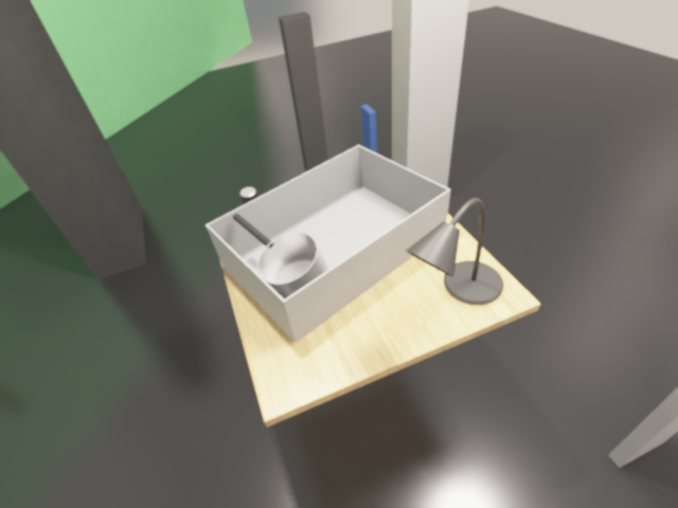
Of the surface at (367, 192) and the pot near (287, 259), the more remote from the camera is the surface at (367, 192).
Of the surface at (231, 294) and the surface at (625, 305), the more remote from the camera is the surface at (625, 305).
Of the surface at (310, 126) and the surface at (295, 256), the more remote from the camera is the surface at (310, 126).
